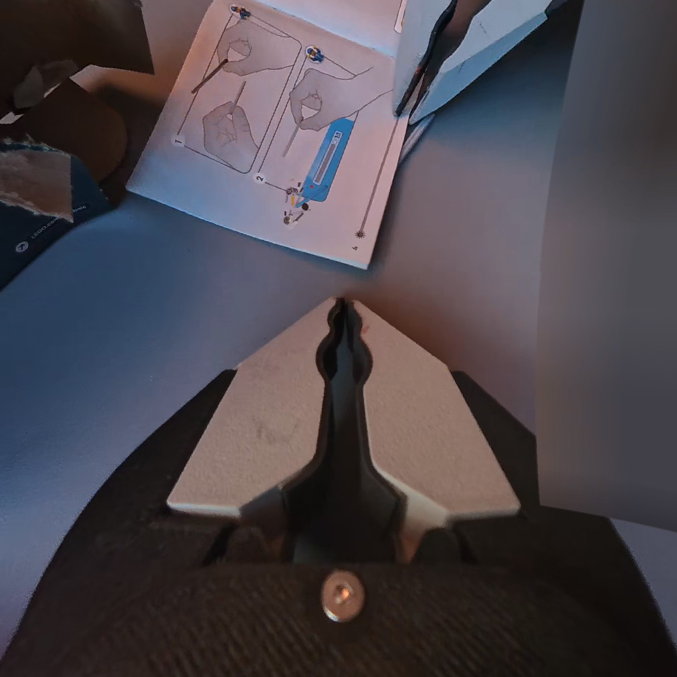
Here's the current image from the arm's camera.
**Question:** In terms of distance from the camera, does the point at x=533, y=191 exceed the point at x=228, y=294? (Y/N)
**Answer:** Y

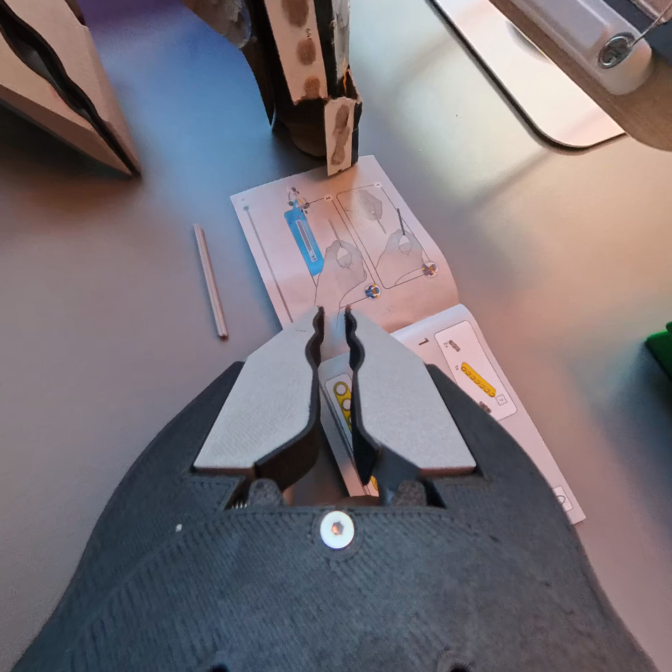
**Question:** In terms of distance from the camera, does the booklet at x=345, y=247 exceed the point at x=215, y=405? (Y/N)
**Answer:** Y

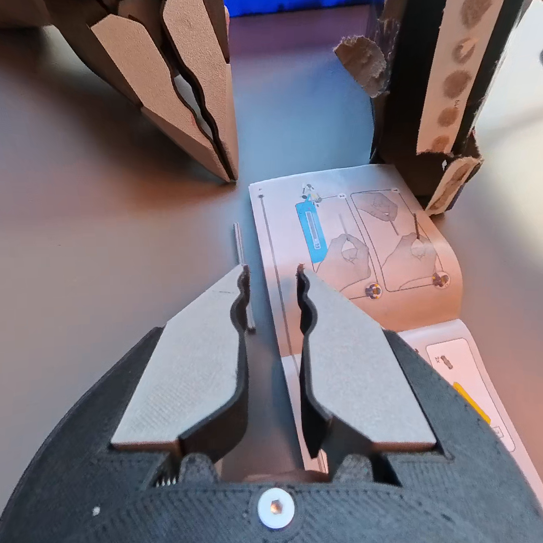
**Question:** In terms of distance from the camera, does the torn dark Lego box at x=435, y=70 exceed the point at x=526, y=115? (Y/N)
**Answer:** N

